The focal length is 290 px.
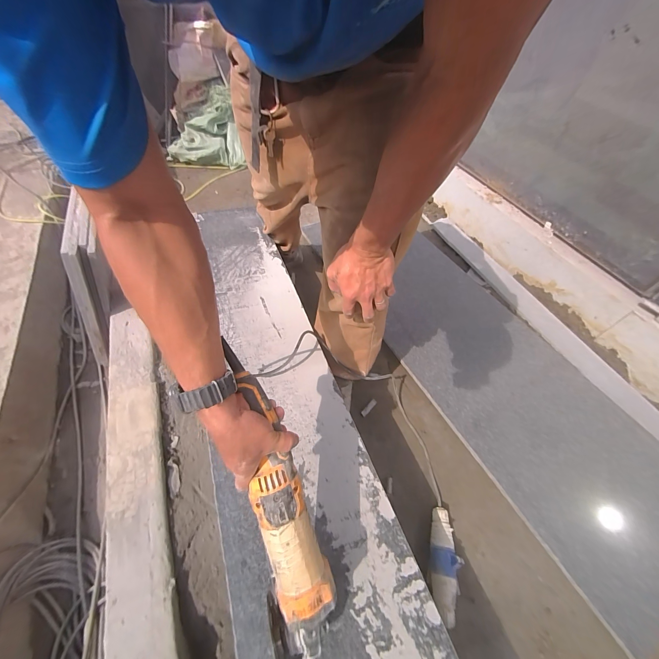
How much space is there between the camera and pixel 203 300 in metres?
0.314

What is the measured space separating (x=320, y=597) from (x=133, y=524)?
0.490 metres

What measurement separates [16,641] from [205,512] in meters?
0.449

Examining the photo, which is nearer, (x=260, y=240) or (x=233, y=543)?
(x=233, y=543)

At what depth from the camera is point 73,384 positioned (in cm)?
102.9

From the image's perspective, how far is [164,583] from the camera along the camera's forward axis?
0.568m

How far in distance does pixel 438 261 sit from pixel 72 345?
1.474 meters

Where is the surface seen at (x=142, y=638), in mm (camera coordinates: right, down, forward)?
(-332, 549, 520)

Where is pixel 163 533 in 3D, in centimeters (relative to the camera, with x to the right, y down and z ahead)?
(-35.0, 43.3, 61.9)

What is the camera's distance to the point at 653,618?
561 millimetres

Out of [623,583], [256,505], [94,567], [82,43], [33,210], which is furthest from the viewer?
[33,210]

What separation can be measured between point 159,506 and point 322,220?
2.302 ft

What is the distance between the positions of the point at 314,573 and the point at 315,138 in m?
0.622

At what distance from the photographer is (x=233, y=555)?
458 millimetres

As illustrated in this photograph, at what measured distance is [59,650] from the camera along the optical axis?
0.638 m

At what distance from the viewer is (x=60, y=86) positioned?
177mm

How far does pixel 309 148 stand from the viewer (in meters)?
0.488

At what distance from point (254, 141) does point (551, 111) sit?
1.077 metres

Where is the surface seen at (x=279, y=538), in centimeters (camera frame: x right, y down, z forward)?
(-6.1, 25.6, 35.7)

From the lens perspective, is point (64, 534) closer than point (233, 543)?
No

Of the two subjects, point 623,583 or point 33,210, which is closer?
point 623,583

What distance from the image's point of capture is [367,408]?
2.784 feet

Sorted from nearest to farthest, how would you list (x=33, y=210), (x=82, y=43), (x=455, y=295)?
(x=82, y=43) → (x=455, y=295) → (x=33, y=210)
